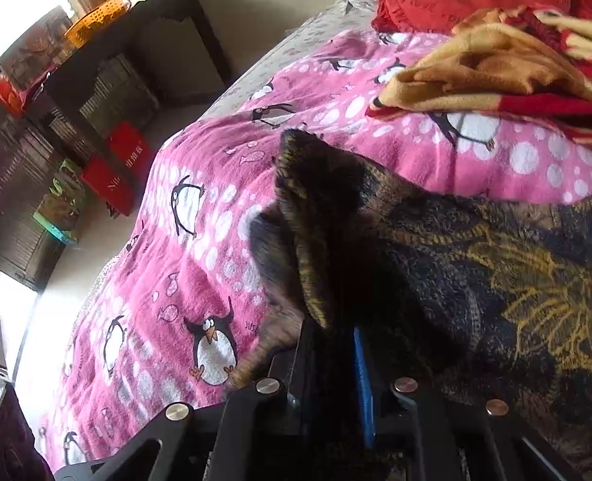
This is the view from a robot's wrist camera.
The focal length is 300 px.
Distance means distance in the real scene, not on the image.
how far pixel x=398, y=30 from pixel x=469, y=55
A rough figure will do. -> 36 cm
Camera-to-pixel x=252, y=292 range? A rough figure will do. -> 18 cm
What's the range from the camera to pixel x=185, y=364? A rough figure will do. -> 18 cm
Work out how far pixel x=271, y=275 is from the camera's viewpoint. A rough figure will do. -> 13 cm
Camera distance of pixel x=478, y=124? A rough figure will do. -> 15 cm
